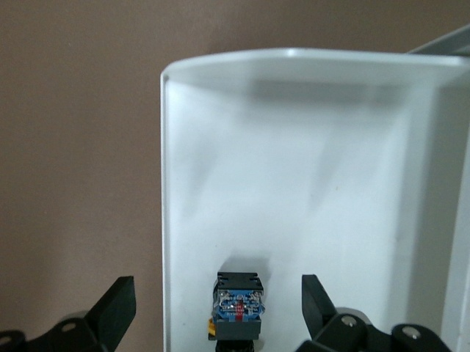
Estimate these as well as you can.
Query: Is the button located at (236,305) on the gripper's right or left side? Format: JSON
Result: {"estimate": "right"}
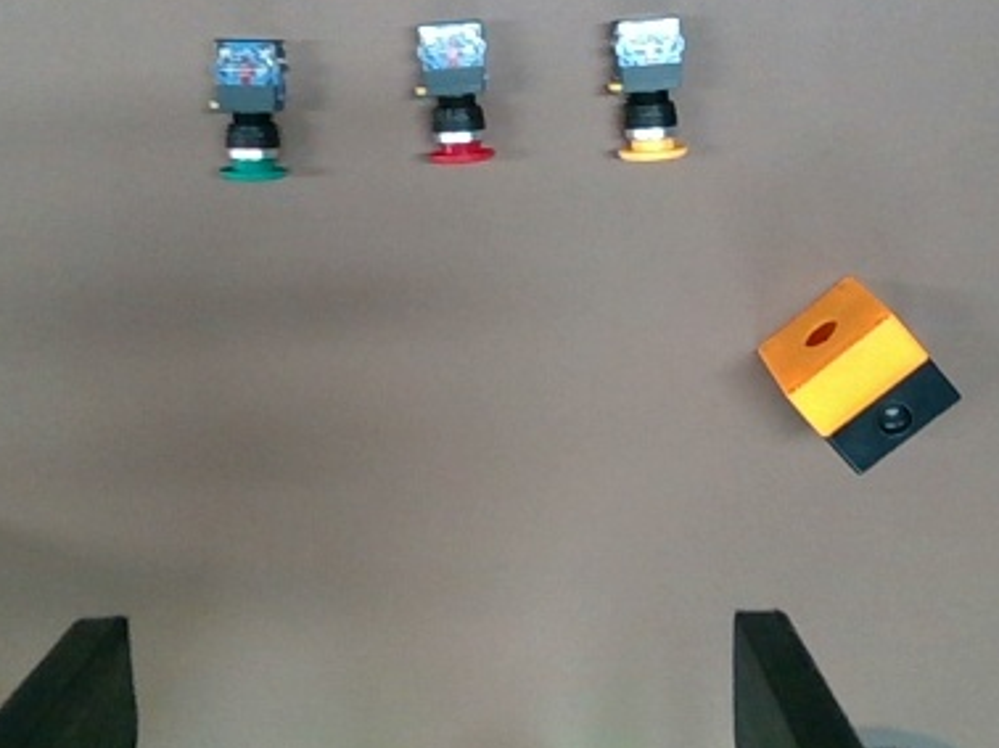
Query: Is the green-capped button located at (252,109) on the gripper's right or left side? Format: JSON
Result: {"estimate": "left"}
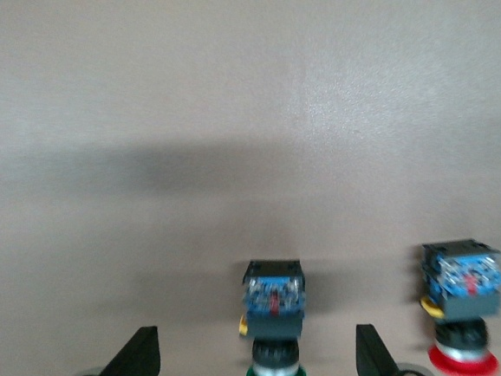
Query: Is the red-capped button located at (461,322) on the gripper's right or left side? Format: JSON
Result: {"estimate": "right"}
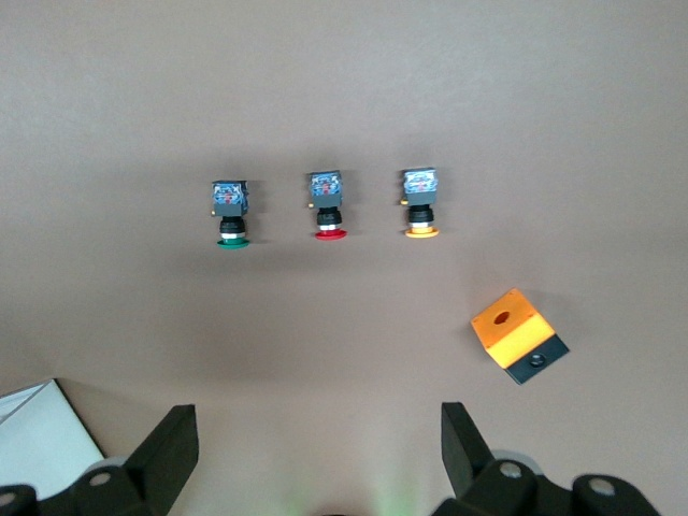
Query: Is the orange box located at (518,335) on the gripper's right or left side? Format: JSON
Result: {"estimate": "right"}
